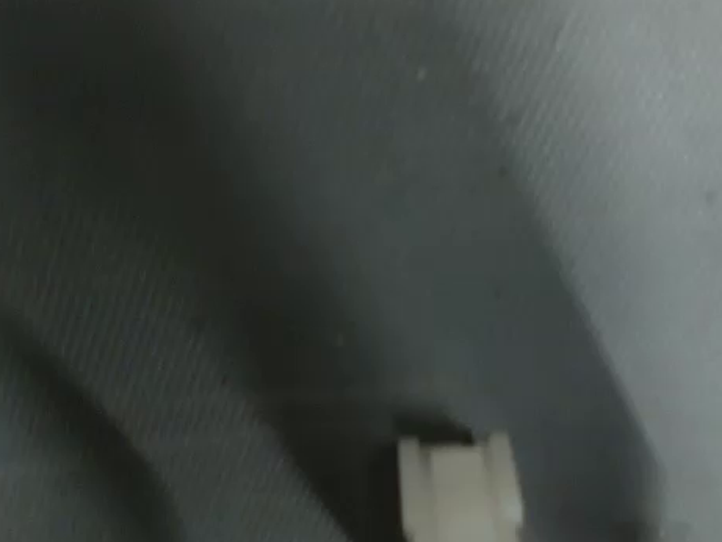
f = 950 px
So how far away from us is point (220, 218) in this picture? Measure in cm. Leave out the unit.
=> 9.2
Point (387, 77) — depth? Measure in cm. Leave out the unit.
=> 8.7
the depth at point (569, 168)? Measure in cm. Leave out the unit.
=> 9.0
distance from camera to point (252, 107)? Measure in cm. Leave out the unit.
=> 8.8
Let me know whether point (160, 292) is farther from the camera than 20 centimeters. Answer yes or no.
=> no
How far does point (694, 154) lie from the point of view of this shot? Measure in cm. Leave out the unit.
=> 9.0
